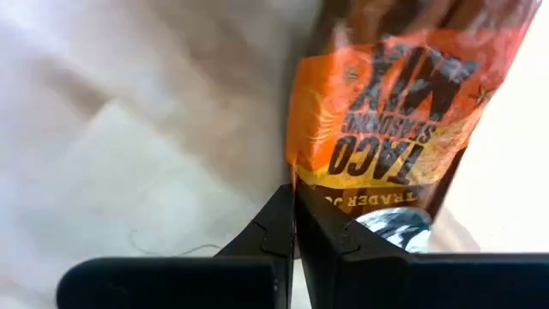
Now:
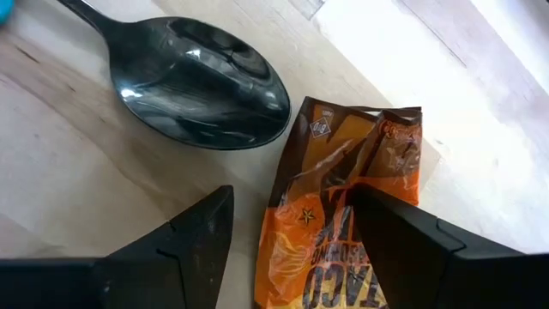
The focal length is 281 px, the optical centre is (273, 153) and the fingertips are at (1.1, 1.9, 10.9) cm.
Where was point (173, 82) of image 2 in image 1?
out of view
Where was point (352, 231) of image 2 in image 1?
[402, 103]
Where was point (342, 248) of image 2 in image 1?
[384, 120]
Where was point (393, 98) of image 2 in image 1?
out of view
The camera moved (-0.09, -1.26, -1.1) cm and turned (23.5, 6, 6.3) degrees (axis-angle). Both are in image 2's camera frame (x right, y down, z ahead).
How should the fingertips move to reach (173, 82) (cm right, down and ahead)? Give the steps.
Same point in image 1: out of view, so can't triangulate
Estimated depth ≈ 9.4 cm
Right of the camera = (x − centre x) × depth / focal length = (173 − 273) × 9.4 / 281 = -3.3 cm
Down from the camera = (y − centre y) × depth / focal length = (82 − 153) × 9.4 / 281 = -2.4 cm
Offset = (right, down, depth) − fingertips = (-3.3, -2.4, 9.4) − (1.1, 1.9, 10.9) = (-4.4, -4.3, -1.5) cm
Between the fingers? no
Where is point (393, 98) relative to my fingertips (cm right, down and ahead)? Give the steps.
Same point in image 1: out of view, so can't triangulate
Estimated depth ≈ 13.8 cm
Right of the camera = (x − centre x) × depth / focal length = (393 − 273) × 13.8 / 281 = 5.9 cm
Down from the camera = (y − centre y) × depth / focal length = (98 − 153) × 13.8 / 281 = -2.7 cm
Offset = (right, down, depth) − fingertips = (5.9, -2.7, 13.8) − (1.1, 1.9, 10.9) = (4.8, -4.6, 2.9) cm
Between the fingers? no
